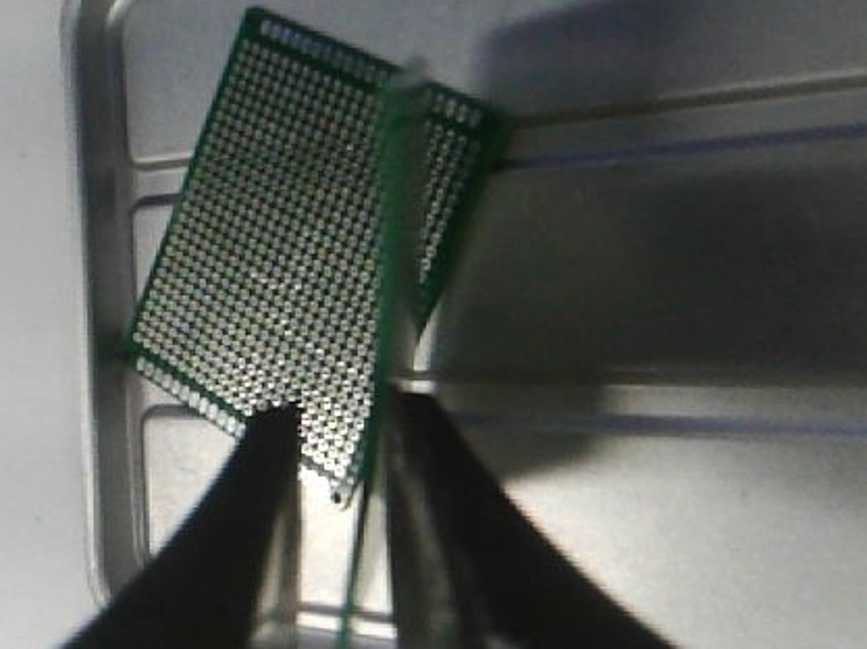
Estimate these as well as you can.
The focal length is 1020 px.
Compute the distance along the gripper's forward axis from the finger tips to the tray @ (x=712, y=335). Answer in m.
That'd be 0.048 m.
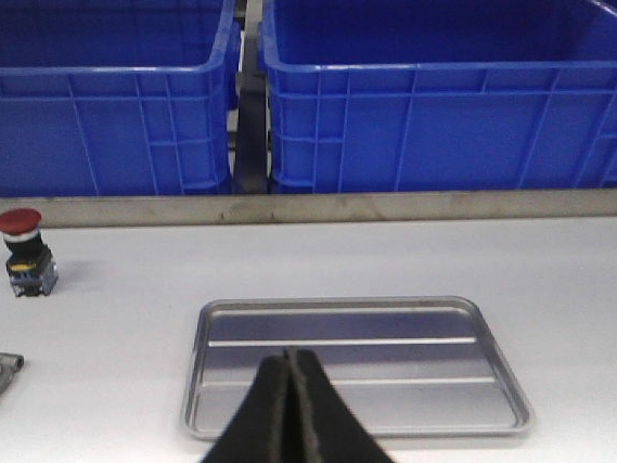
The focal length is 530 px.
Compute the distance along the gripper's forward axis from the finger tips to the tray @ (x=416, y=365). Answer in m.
That'd be 0.250 m.
